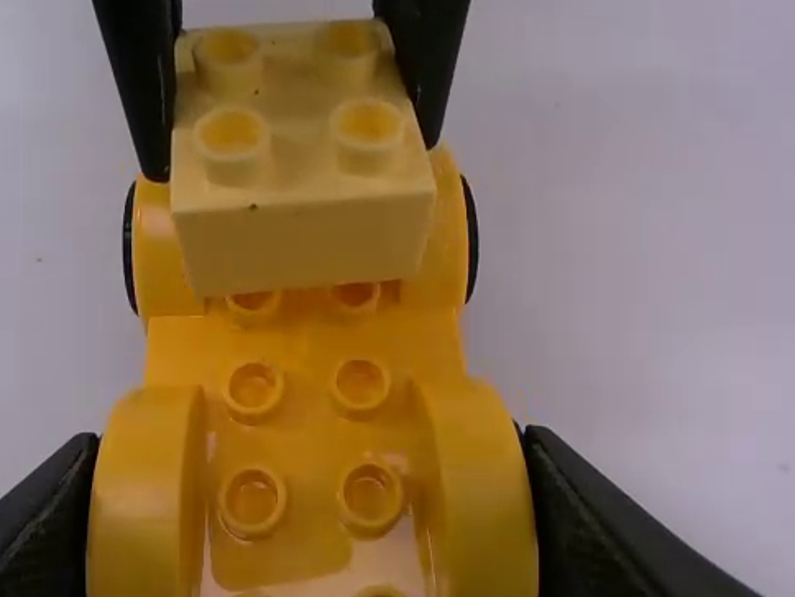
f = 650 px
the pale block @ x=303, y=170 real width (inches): 1.3
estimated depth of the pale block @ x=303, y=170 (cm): 8.3
